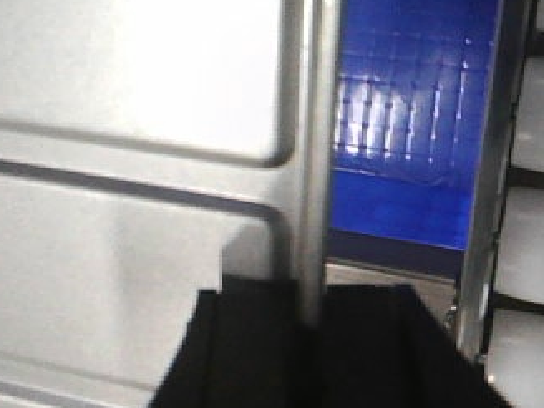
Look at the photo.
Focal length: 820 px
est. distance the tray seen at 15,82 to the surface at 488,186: 143 mm
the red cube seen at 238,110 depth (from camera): Not visible
